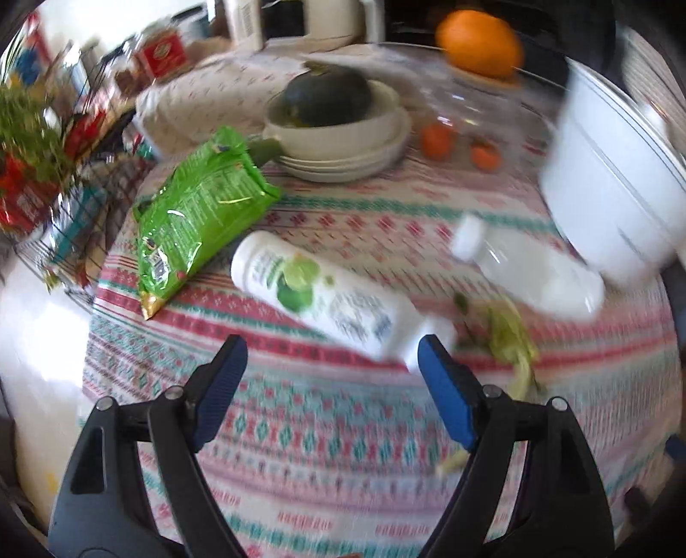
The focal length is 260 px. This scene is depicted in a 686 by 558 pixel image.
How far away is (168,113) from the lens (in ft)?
1.190

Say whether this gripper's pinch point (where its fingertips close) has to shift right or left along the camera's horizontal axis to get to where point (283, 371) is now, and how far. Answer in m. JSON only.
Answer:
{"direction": "left", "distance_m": 0.036}

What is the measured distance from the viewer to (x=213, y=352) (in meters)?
0.192

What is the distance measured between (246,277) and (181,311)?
89 millimetres

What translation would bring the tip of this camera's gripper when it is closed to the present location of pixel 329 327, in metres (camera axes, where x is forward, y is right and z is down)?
(0.034, -0.002, 0.001)

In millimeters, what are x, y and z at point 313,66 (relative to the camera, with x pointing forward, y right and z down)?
(215, -20, -214)

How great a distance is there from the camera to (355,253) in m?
0.227

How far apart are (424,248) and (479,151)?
154mm

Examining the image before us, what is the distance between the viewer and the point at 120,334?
0.199 metres

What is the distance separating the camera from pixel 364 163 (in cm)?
24.0

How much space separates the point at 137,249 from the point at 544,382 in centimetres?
43.9

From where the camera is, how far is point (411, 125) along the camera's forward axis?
10.20 inches

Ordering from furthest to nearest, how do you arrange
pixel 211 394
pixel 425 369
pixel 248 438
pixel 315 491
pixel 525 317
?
pixel 525 317 > pixel 248 438 > pixel 315 491 > pixel 425 369 > pixel 211 394

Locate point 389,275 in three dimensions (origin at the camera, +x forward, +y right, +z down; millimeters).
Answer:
(213, 47, 4)

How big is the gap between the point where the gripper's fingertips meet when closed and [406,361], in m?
0.059

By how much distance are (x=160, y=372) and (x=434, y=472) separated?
0.233m

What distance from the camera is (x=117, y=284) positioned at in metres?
0.228

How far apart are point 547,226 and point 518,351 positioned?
0.538 feet

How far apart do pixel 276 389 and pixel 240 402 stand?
0.031 m

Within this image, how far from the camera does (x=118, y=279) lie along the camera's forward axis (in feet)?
0.755

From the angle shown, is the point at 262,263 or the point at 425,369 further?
the point at 262,263

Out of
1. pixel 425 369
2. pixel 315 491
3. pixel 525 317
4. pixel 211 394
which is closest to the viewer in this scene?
pixel 211 394

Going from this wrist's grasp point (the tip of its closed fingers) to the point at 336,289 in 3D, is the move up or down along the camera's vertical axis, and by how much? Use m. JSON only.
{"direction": "up", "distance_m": 0.023}

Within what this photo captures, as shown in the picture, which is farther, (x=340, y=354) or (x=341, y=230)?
(x=341, y=230)

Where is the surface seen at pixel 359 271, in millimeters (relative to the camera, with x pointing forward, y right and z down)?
(218, 23, 0)

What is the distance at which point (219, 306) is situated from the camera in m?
0.211

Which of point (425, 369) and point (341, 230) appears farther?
point (341, 230)
